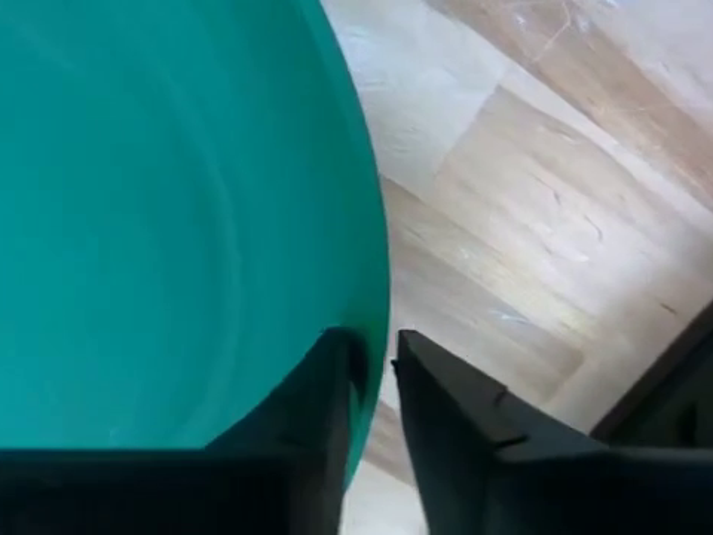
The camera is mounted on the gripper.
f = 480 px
I want to know how far pixel <556, 101> is from pixel <584, 173>. (in millimeters)
=> Somewhere around 23 mm.
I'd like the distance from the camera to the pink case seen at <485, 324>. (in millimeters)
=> I can't find the pink case in this picture.
How far does the camera sit from the top plate seen at <116, 223>, in millimeters?
=> Estimated at 141 mm.
Length of the straight line joining pixel <430, 293> and pixel <357, 94>, in millimeters?
=> I'd say 64 mm.
